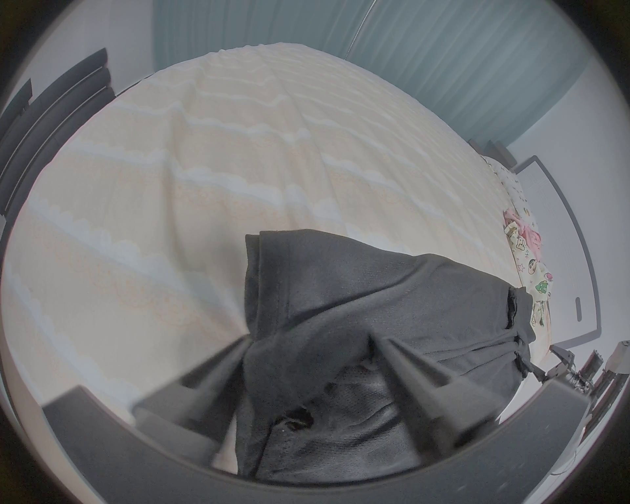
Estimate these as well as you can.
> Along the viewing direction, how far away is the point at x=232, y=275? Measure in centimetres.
9
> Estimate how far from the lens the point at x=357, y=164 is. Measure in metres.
0.17
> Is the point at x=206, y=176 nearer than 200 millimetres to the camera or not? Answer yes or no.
yes
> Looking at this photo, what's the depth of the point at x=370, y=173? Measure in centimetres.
17
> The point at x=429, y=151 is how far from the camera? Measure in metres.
0.29
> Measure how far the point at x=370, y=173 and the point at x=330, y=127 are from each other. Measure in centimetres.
8
